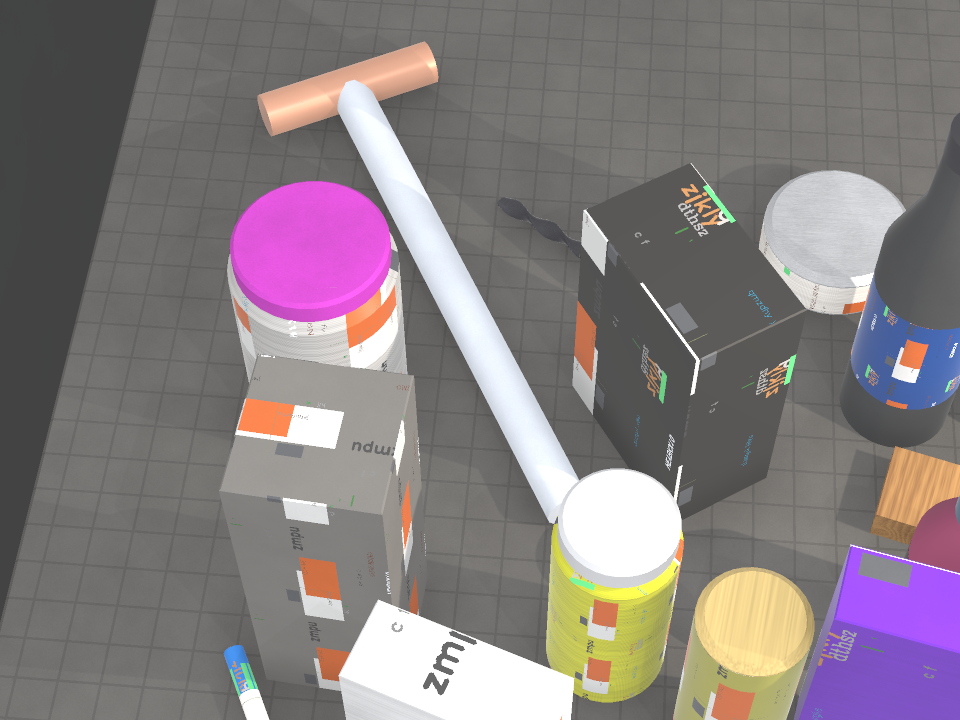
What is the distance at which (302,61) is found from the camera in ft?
3.876

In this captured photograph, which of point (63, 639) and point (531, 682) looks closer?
point (531, 682)

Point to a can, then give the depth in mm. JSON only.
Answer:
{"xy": [745, 648], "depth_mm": 809}

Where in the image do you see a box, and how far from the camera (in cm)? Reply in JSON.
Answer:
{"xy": [683, 338], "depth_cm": 86.7}

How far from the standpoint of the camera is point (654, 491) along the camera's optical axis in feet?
2.768

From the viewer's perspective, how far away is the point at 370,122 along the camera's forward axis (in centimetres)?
111.9

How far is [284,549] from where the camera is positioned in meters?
0.819

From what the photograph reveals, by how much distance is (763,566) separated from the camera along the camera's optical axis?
0.981 m

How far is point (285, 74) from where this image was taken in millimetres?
1175

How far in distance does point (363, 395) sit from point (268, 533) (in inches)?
2.88

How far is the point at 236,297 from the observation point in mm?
925

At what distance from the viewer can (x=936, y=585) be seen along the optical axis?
0.792m

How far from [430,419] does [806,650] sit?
29.4cm

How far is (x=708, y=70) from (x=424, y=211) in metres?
0.222

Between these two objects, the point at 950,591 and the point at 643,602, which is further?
the point at 643,602

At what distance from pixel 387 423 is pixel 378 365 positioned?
0.531ft

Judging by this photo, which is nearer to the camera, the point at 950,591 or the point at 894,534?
the point at 950,591

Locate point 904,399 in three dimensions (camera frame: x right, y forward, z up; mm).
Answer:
(225, 980, -21)

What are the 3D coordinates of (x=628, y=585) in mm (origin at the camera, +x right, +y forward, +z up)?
(66, 829, -101)
